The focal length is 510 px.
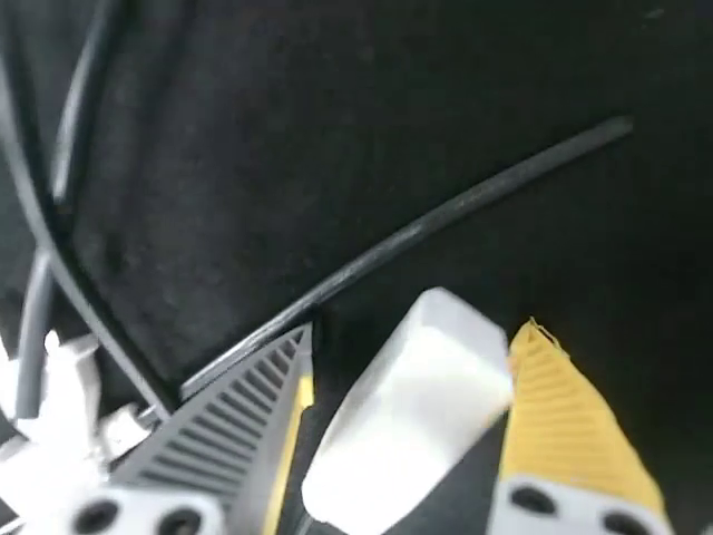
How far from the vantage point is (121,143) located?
0.362ft

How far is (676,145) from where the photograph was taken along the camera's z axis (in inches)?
4.13

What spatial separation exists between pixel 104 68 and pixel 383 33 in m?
0.058

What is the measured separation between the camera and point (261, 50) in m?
0.103

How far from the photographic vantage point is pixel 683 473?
132 millimetres

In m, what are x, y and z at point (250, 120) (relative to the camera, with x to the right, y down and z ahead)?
(-0.020, -0.030, 0.108)

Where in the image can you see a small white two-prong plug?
[412,418]

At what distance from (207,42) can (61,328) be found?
3.08 inches

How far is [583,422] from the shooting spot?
92 millimetres

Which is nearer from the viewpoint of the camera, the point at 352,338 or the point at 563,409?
the point at 563,409

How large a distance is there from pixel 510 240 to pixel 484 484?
6.8 cm

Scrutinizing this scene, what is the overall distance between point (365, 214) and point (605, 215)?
52mm

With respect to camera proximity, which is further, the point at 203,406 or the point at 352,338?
the point at 352,338

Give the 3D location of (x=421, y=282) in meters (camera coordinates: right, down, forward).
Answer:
(0.018, 0.005, 0.118)

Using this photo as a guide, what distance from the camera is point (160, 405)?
129 millimetres

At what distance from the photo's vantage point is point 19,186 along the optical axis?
11.4 cm

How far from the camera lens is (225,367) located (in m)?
0.127
